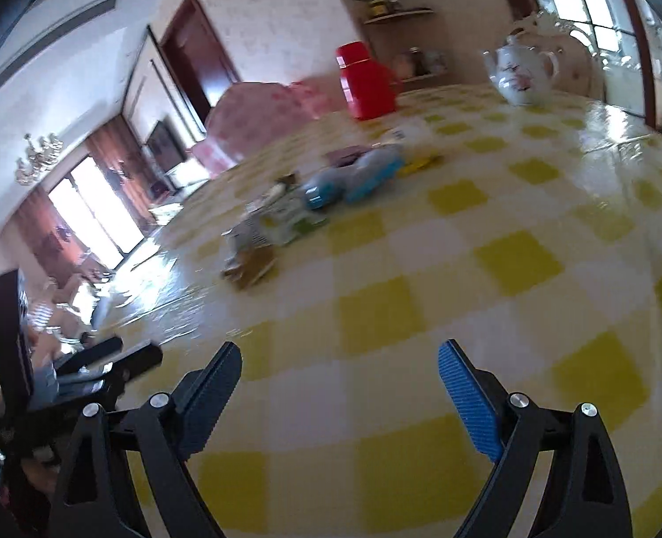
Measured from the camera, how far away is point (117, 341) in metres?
0.210

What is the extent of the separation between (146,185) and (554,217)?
18.735 ft

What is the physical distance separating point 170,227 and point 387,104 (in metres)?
0.703

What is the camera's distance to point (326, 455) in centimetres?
12.8

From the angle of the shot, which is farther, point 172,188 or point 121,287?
point 172,188

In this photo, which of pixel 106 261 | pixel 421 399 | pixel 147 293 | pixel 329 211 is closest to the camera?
pixel 421 399

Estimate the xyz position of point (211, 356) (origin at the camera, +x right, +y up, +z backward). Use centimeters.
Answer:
(-11.0, -8.0, -22.4)

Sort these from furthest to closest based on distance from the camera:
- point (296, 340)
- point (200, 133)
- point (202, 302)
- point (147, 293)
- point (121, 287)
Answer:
point (200, 133) → point (121, 287) → point (147, 293) → point (202, 302) → point (296, 340)

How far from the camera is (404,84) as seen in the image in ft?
3.684

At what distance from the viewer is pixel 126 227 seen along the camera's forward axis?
405.2cm

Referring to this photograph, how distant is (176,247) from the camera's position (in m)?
0.506

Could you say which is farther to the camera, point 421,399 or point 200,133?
point 200,133

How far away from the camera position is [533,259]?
0.535ft

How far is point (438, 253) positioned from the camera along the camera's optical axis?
0.690 feet

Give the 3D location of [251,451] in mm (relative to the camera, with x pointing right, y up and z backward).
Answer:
(-53, -119, -143)

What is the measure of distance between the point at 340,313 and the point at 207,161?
135.7 cm

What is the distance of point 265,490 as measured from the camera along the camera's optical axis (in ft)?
0.392

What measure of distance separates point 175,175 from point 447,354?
453.7 cm

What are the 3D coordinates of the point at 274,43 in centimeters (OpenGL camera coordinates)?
(-35.2, 133.9, -117.4)

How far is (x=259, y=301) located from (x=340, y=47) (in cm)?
71.8

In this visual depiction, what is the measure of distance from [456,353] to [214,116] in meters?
1.504

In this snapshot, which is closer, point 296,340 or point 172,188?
point 296,340

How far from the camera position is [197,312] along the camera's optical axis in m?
0.287
